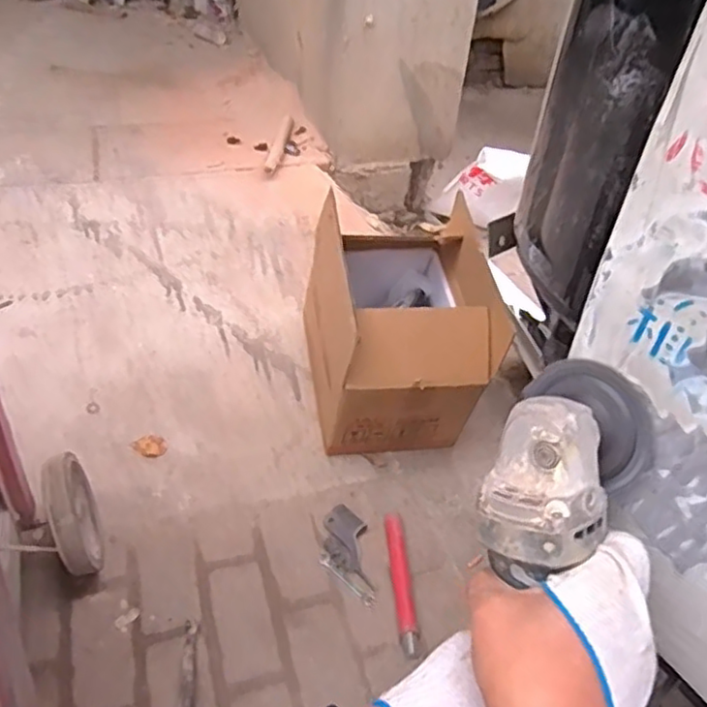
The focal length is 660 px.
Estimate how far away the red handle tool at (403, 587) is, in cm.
105.5
